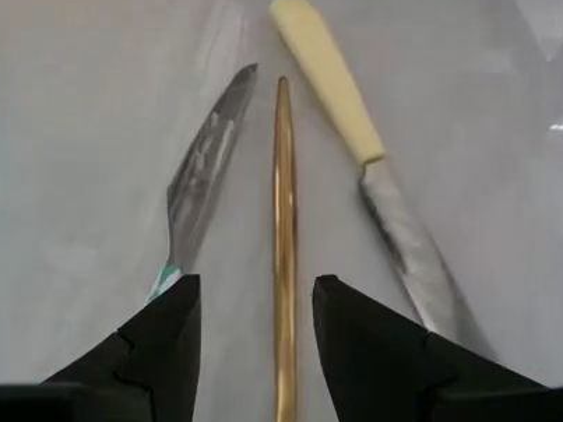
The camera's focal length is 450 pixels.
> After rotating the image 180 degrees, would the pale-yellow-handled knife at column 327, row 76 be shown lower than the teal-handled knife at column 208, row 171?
yes
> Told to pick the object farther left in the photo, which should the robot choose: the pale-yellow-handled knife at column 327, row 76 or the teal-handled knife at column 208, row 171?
the teal-handled knife
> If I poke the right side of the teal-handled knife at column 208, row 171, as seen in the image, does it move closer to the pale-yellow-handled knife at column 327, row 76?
no
